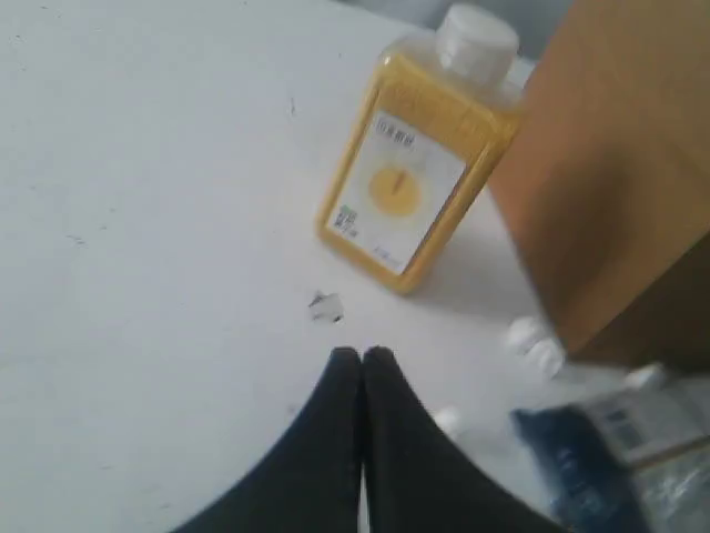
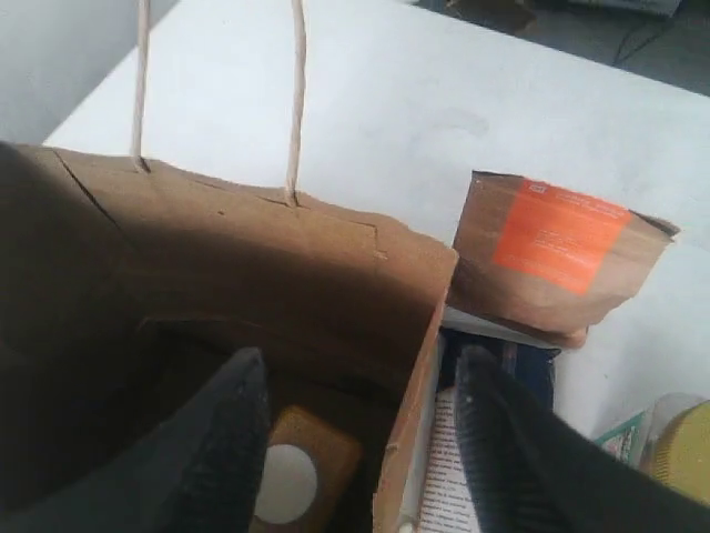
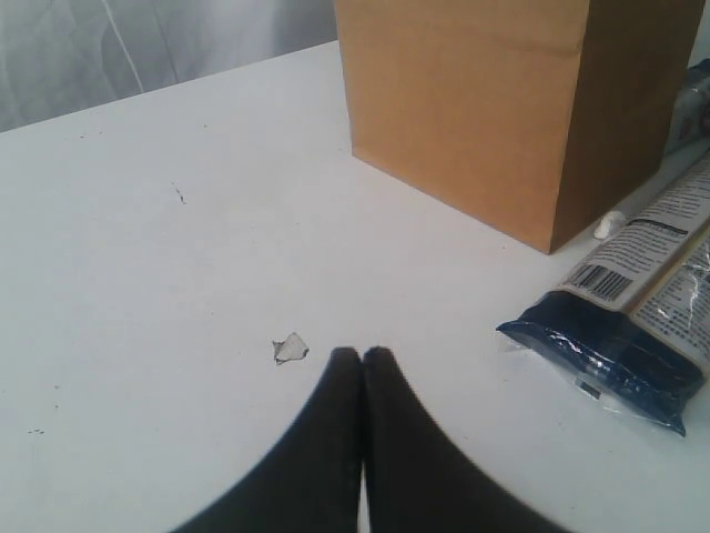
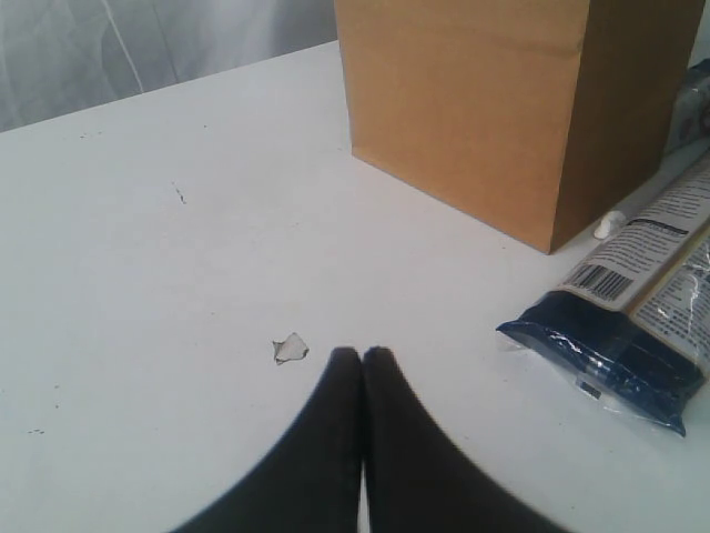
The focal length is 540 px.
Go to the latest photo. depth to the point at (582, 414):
26.7 centimetres
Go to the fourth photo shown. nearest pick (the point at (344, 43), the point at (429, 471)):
The point at (429, 471)
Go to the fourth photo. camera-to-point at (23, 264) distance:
41.8 centimetres
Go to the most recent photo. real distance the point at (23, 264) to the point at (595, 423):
40.3 centimetres
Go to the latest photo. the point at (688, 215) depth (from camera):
33.4 centimetres
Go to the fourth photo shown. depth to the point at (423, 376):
29.4 centimetres
